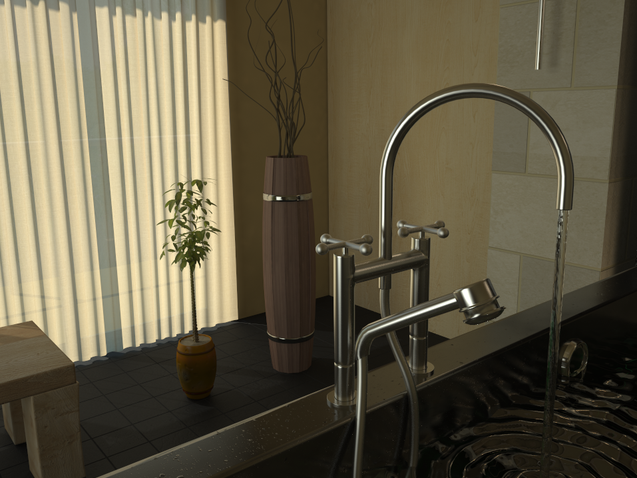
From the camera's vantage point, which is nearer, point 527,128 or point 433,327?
point 527,128

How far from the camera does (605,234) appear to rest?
2.04 metres

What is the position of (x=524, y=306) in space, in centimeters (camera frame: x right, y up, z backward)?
(80, -26, -232)

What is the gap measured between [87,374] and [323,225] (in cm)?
163

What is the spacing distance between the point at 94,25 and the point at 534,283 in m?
2.15

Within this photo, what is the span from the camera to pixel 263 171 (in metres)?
3.33

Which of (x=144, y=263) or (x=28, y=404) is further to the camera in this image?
(x=144, y=263)

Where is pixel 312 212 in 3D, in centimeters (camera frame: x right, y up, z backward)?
(-3, 12, -260)

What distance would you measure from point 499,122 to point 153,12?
5.45ft

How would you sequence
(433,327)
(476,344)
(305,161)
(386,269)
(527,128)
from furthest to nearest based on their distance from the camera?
1. (433,327)
2. (305,161)
3. (527,128)
4. (476,344)
5. (386,269)

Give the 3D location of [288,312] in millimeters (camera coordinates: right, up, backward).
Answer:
(-132, -324, -2604)

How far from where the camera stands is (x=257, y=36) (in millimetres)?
3165

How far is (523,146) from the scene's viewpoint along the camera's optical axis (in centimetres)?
222

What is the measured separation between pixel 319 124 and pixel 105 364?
179 cm

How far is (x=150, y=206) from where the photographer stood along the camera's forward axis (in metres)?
2.91

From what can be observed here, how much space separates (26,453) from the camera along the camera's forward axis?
2.09 meters

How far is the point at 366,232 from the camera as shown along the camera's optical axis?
3.44 metres

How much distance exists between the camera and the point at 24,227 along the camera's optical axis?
2539mm

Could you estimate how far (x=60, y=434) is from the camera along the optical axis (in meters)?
1.87

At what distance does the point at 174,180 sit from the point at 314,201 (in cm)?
95

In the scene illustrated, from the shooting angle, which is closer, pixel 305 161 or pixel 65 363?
pixel 65 363

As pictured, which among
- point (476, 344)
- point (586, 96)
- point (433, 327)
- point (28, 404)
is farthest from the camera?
point (433, 327)

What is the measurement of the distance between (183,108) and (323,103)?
93 centimetres
